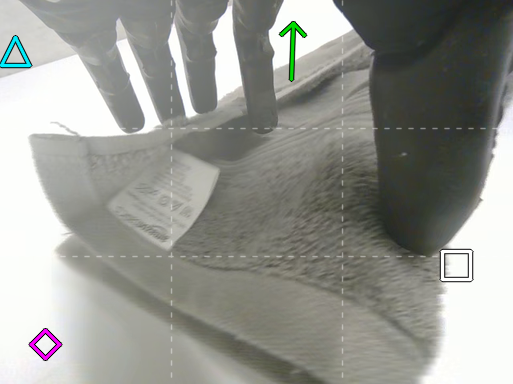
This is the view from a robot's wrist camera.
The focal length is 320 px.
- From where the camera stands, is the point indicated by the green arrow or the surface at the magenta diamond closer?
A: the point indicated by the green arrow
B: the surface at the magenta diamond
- B
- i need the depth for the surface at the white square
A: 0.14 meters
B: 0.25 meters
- A
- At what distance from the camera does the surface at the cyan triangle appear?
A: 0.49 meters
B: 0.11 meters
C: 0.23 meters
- A
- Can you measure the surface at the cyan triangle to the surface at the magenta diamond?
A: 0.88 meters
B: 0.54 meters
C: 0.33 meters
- B
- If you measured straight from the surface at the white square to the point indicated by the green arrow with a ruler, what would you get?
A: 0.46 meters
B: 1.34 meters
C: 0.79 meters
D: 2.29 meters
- A
